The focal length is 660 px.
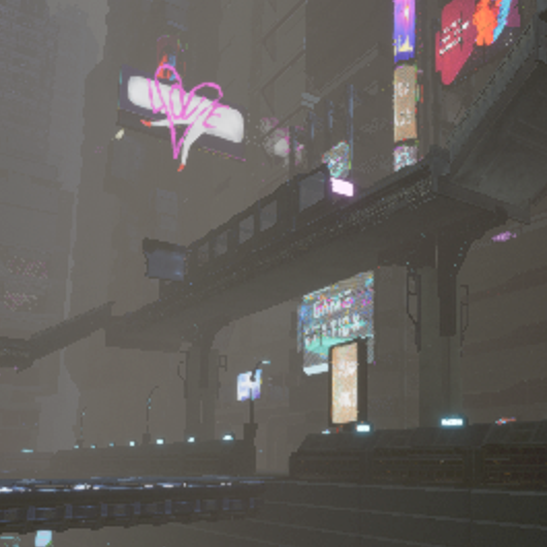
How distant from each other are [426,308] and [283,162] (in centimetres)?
4377

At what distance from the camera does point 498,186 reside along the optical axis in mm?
25746

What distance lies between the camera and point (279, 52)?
7576cm

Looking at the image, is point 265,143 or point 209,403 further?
point 265,143

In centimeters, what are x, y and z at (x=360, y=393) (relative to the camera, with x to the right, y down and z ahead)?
(393, 533, 2866)

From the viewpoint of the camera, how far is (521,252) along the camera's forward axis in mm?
33372

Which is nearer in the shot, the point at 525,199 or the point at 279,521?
the point at 525,199

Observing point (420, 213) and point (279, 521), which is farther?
point (279, 521)

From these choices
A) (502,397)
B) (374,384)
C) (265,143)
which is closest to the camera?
(502,397)

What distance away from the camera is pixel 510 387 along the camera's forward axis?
33992mm

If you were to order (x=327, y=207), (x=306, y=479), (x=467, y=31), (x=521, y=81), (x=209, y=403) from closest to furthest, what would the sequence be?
1. (x=521, y=81)
2. (x=306, y=479)
3. (x=327, y=207)
4. (x=467, y=31)
5. (x=209, y=403)

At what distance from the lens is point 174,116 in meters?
74.6

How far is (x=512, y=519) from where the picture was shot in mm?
18221

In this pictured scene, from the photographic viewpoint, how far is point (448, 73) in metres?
38.7

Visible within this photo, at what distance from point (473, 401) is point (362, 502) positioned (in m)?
14.2

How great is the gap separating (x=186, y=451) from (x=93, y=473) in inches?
684

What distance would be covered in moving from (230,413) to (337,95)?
34809mm

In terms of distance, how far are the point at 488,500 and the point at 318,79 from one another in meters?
45.6

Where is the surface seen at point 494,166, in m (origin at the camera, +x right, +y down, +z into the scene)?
(8.59, -4.12, 24.92)

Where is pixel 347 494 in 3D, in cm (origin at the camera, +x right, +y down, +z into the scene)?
(303, 887, 2560)

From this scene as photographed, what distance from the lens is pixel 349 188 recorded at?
36497 millimetres

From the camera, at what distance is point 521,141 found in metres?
24.3

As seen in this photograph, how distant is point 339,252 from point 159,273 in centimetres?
1554
